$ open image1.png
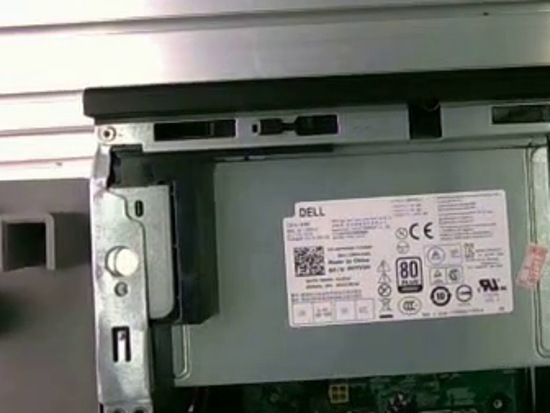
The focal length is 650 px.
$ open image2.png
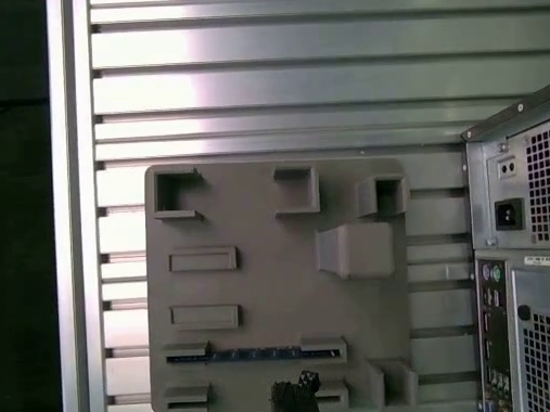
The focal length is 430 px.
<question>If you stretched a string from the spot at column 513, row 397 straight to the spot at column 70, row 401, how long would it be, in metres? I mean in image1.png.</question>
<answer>Around 0.252 meters, point to point.</answer>
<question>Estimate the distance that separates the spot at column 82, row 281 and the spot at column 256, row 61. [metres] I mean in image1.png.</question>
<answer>0.162 meters</answer>
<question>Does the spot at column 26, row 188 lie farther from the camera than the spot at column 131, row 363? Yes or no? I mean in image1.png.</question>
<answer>Yes</answer>
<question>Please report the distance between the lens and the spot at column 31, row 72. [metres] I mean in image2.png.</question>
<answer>That's 1.218 meters.</answer>
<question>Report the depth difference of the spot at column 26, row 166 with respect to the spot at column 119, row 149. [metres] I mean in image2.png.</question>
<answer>It's 0.815 meters deeper.</answer>
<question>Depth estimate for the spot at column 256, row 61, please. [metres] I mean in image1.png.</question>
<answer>Estimated at 0.383 meters.</answer>
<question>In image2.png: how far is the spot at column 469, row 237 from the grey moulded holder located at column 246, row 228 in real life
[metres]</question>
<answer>Approximately 0.193 meters.</answer>
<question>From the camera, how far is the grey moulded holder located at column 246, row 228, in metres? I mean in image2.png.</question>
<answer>Somewhere near 0.358 meters.</answer>
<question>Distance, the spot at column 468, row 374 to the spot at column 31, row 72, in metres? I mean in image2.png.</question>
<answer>It's about 1.319 meters.</answer>
